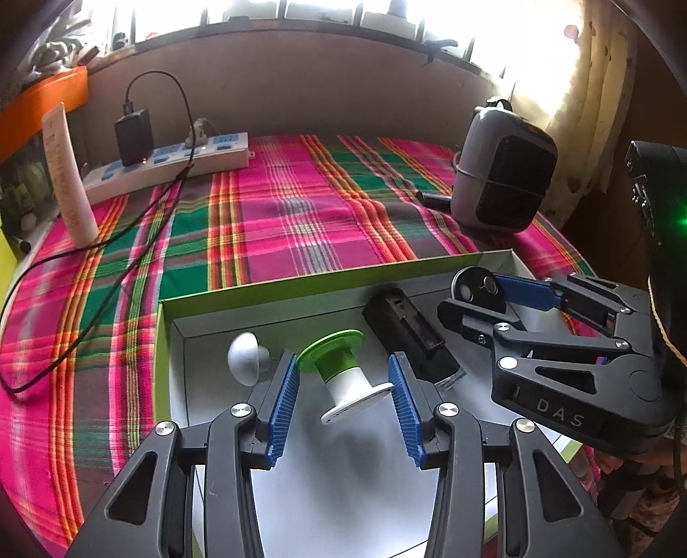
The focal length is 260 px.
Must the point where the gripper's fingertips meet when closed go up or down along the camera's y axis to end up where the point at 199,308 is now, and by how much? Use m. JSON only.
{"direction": "up", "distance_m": 0.026}

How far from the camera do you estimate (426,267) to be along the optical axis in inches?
6.18

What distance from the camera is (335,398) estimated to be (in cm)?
10.4

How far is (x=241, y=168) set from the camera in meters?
0.273

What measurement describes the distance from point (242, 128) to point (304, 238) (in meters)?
0.346

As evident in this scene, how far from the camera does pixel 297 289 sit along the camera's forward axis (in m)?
0.135

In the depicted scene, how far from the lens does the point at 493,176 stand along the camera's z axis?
198 mm

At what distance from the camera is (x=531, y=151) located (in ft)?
0.584

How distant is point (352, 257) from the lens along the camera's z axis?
197 mm

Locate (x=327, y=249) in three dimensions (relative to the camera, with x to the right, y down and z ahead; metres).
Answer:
(-0.012, -0.032, 0.197)

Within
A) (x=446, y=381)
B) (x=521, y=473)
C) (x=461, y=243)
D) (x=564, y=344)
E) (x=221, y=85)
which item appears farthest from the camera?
(x=221, y=85)

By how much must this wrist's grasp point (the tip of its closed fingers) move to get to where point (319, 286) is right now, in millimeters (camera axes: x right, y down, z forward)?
(-12, -37, 8)

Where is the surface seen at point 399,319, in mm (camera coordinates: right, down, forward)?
(30, 15, 138)

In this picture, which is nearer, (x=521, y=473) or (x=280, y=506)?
(x=521, y=473)

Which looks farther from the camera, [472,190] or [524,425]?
[472,190]

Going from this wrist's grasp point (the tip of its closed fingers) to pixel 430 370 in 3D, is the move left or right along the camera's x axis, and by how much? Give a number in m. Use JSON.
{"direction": "right", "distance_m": 0.044}

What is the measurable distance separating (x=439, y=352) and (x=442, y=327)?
0.134ft

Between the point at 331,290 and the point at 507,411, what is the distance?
0.133 metres

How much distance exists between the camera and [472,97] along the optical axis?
1.473 ft

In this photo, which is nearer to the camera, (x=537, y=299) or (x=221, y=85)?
(x=537, y=299)

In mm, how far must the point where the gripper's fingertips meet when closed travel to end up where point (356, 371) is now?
23

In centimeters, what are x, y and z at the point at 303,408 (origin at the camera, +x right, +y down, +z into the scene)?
(-2.0, 5.8, 12.1)

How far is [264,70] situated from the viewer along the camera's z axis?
1.048 ft

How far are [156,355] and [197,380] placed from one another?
35 mm

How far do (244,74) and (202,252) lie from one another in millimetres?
371

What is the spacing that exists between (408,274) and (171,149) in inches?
13.10

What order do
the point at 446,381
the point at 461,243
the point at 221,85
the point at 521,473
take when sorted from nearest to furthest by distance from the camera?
the point at 521,473
the point at 446,381
the point at 461,243
the point at 221,85
